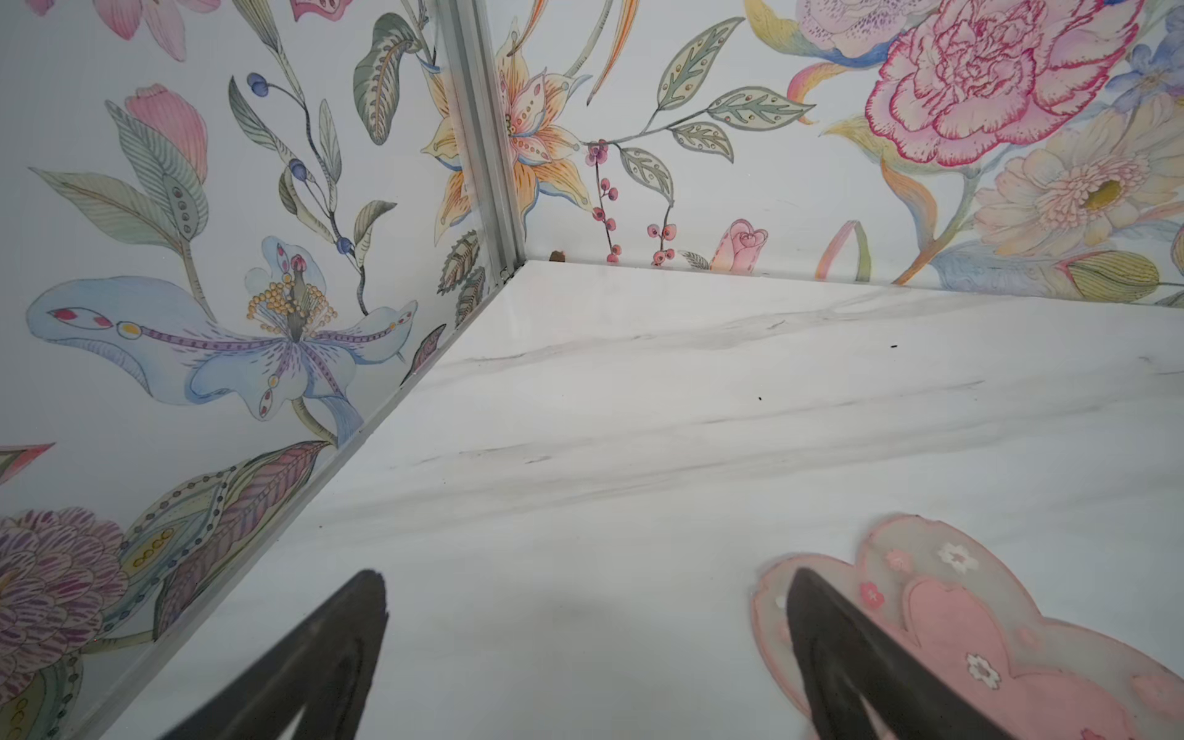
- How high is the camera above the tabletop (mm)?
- The camera is at 199mm.
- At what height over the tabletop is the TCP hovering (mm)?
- I'd estimate 102mm.
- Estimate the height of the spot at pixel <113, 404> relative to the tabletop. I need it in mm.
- Its height is 71mm.
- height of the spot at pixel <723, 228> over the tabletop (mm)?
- Its height is 26mm.
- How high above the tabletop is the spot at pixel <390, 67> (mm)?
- It's 187mm up.
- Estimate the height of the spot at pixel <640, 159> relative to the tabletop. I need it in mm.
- Its height is 91mm.
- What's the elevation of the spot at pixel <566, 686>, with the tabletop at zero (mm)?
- It's 0mm up.
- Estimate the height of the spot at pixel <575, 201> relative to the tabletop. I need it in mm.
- Its height is 50mm.
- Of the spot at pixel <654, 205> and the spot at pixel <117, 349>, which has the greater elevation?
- It's the spot at pixel <117, 349>.
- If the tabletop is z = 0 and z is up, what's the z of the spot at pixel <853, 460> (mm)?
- It's 0mm up.
